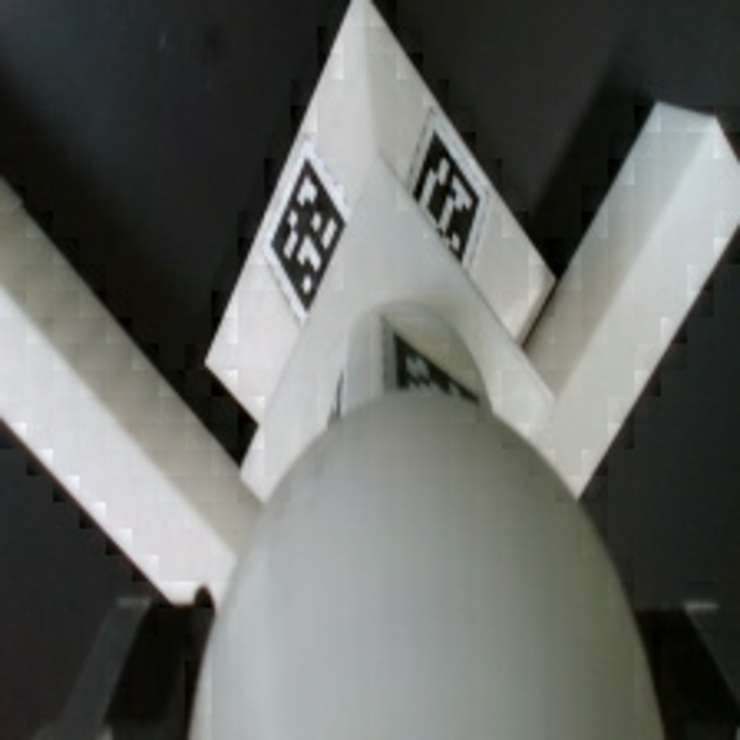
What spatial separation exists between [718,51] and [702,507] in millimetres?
100

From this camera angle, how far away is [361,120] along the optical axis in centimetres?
15.6

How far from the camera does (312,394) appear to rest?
12.5 centimetres

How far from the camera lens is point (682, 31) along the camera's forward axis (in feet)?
0.57

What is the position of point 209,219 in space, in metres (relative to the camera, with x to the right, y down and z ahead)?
(-0.055, -0.027, 0.175)

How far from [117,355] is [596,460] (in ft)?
0.50

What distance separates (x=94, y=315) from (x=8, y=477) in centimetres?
5.4

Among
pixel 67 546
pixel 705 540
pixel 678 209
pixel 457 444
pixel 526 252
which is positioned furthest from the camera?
pixel 705 540

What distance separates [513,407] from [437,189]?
52 mm

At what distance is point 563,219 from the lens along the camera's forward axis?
183 millimetres

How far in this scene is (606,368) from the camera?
0.523ft

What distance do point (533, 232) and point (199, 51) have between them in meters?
0.12

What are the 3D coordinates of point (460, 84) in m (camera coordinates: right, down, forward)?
(0.028, -0.052, 0.172)

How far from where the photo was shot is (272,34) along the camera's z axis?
0.17 m

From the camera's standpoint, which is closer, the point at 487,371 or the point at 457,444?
the point at 457,444

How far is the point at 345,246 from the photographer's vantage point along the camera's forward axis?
11.7 cm

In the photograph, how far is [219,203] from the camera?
0.571 feet

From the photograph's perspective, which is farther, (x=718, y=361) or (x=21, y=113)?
(x=718, y=361)

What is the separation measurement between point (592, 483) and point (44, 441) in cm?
19.0

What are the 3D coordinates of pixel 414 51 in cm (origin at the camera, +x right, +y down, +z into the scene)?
(1.3, -5.7, 16.9)

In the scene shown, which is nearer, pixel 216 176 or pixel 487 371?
pixel 487 371

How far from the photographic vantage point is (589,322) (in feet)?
0.53

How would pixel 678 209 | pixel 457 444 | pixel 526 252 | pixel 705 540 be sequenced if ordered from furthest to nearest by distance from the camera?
1. pixel 705 540
2. pixel 526 252
3. pixel 678 209
4. pixel 457 444
